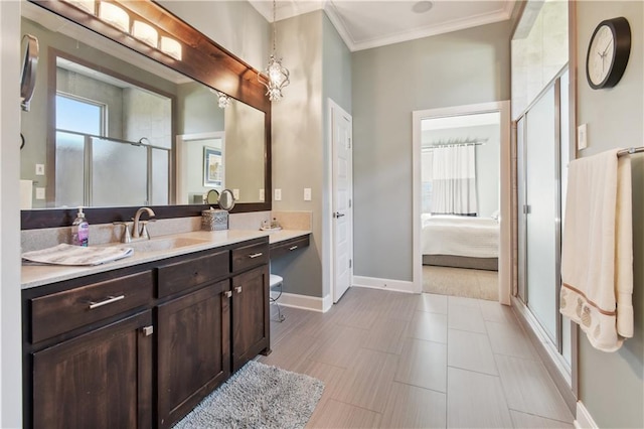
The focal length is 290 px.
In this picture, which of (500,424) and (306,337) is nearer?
(500,424)

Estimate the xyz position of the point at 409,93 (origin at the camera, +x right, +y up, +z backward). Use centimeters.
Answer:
(105, 146, -348)

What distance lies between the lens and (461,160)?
7.17m

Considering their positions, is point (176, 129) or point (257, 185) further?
point (257, 185)

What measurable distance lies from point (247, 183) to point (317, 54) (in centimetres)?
145

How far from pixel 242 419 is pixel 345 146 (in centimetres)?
283

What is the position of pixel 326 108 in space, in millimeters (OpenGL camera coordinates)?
(46, 1086, -2953)

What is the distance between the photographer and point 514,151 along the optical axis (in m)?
3.01

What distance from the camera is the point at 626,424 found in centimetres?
108

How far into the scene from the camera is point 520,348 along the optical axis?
2.19 meters

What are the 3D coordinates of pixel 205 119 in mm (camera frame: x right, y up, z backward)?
(-940, 769, -2334)

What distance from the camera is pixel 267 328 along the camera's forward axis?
209cm

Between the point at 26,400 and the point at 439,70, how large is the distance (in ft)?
13.2

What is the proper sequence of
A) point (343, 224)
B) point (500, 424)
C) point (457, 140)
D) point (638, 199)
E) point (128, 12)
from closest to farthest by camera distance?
point (638, 199)
point (500, 424)
point (128, 12)
point (343, 224)
point (457, 140)

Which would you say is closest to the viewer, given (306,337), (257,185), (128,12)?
(128,12)

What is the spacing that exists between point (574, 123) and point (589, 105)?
0.14m

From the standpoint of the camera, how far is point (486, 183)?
23.2 feet

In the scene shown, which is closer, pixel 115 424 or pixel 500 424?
pixel 115 424

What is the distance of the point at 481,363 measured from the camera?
2008mm

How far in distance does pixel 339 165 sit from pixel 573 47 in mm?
2095

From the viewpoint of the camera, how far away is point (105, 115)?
1645 millimetres

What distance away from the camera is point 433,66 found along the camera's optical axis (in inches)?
133

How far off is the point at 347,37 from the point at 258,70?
4.32 ft
